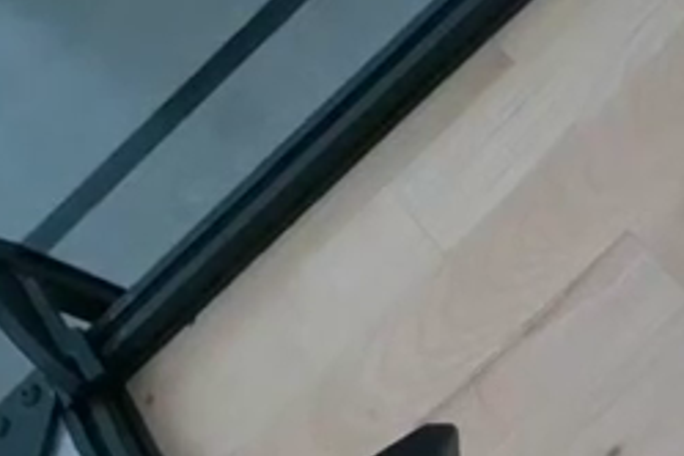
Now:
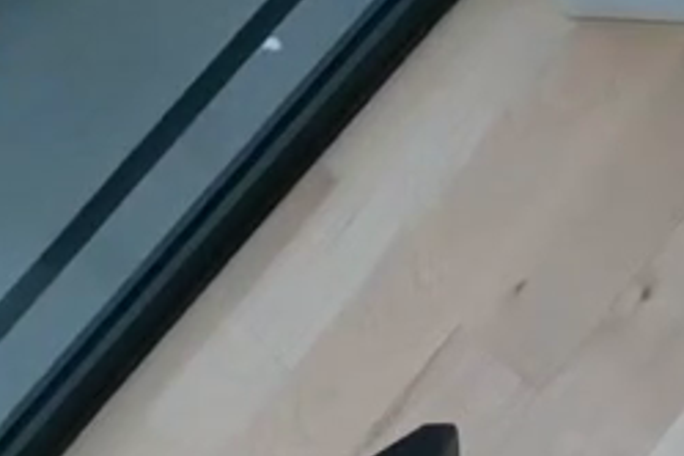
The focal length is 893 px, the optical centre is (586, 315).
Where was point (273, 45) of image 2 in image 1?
out of view
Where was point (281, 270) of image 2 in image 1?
[444, 148]
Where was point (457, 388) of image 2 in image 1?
[619, 297]
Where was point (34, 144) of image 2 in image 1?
out of view
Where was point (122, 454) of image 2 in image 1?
[266, 313]
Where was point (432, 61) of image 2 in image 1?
out of view
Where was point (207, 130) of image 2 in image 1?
out of view
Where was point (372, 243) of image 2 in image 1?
[543, 131]
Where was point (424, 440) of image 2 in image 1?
on the gripper
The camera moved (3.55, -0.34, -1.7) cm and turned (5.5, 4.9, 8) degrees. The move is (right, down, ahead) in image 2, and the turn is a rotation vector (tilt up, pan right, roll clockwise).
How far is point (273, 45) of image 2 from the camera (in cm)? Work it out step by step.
Match in image 1: out of view, so can't triangulate
Depth ~ 164.1 cm
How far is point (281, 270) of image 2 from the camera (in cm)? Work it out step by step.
Match in image 1: (444, 148)
Lens distortion: small
Corrected for the turn = (444, 148) rotated by (-5.5, -4.9, -8) degrees = (351, 260)
Disparity in x = 351 - 281 = 70 px
Pixels from centre = 351 - 586 = -235 px
Depth = (focal length * move right - pixels from centre * move ahead) / disparity = (893 * 3.55 - (-235) * (-1.7)) / 70 = (3170.15 - 399.5) / 70 = 2770.65 / 70 = 39.6 cm
